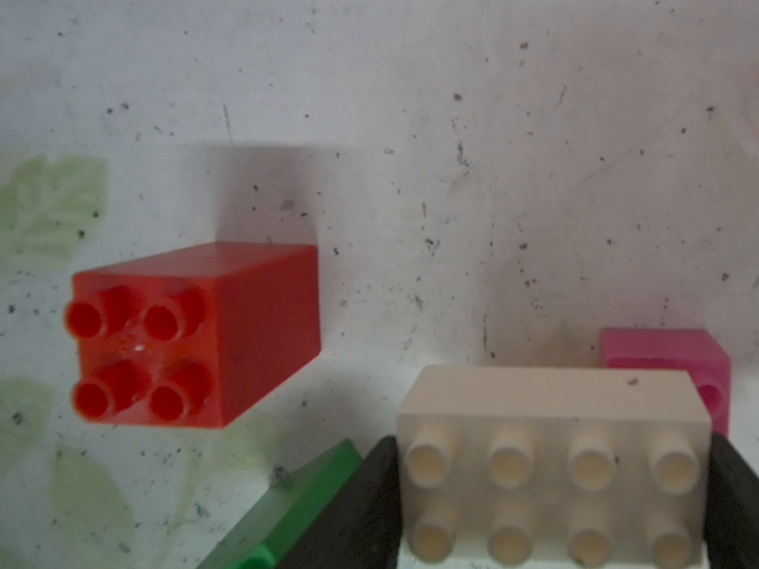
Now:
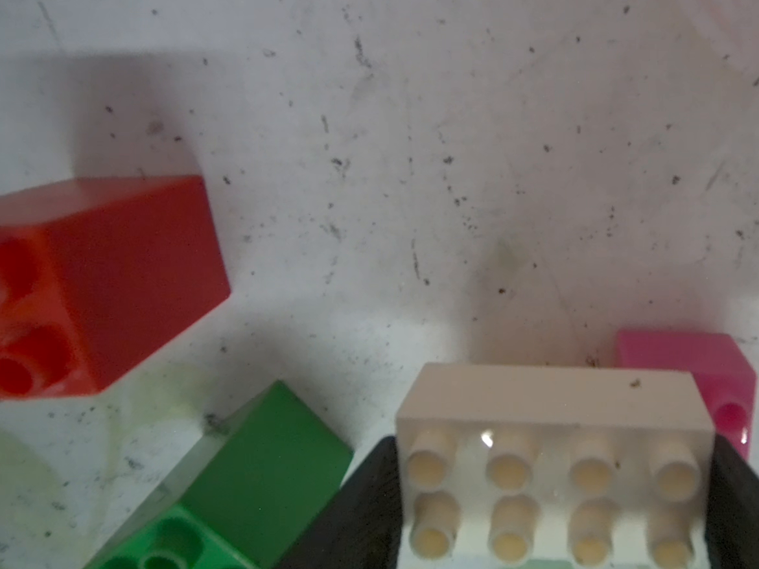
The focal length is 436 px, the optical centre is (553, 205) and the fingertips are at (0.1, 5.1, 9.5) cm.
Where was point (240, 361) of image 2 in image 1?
[316, 417]
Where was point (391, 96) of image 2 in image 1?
[481, 190]
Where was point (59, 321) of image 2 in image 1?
[209, 359]
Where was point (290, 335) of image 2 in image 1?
[364, 395]
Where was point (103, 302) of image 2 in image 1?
[233, 347]
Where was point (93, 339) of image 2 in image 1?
[227, 379]
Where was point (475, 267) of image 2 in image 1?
[537, 344]
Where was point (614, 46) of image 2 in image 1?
[672, 159]
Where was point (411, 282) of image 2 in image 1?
[479, 354]
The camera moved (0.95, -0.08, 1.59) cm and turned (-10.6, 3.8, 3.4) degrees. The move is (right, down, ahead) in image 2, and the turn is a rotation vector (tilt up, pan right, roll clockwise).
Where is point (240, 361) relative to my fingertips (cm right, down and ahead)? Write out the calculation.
Match in image 1: (316, 417)
Lens distortion: small
With the camera's turn undone = (316, 417) rotated by (10.6, -3.8, -3.4) degrees = (306, 344)
Disparity in x = 306 − 240 = 66 px
Pixels from centre = 306 − 553 = -247 px
Depth = (focal length × move right − pixels from centre × move ahead) ÷ disparity = (436 × 0.95 − (-247) × 1.59) ÷ 66 = (414.2 − (-392.73)) ÷ 66 = 806.93 ÷ 66 = 12.2 cm
Right of the camera ≈ -8.8 cm
Down from the camera ≈ 4.0 cm
Offset = (right, down, depth) − fingertips = (-8.8, 4.0, 12.2) − (0.1, 5.1, 9.5) = (-8.9, -1.1, 2.7) cm
Is that point where the fingertips would close? no
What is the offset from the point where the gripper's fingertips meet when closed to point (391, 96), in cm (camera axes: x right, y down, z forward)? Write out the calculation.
Match in image 1: (481, 190)
Lens distortion: small
With the camera's turn undone = (481, 190) rotated by (10.6, -3.8, -3.4) degrees = (446, 112)
Disparity in x = 446 − 391 = 55 px
Pixels from centre = 446 − 553 = -107 px
Depth = (focal length × move right − pixels from centre × move ahead) ÷ disparity = (436 × 0.95 − (-107) × 1.59) ÷ 55 = (414.2 − (-170.13)) ÷ 55 = 584.33 ÷ 55 = 10.6 cm
Right of the camera ≈ -4.0 cm
Down from the camera ≈ -2.5 cm
Offset = (right, down, depth) − fingertips = (-4.0, -2.5, 10.6) − (0.1, 5.1, 9.5) = (-4.1, -7.6, 1.1) cm
Is that point where the fingertips would close? no
